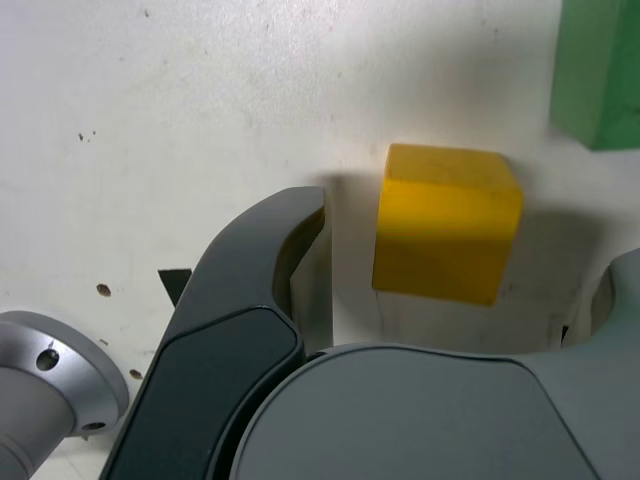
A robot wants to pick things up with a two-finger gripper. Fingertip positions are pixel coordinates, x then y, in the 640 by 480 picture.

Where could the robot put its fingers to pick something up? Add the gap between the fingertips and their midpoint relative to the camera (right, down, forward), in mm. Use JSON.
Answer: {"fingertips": [[353, 197], [525, 213]], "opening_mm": 62, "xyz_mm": [44, -13, 143]}

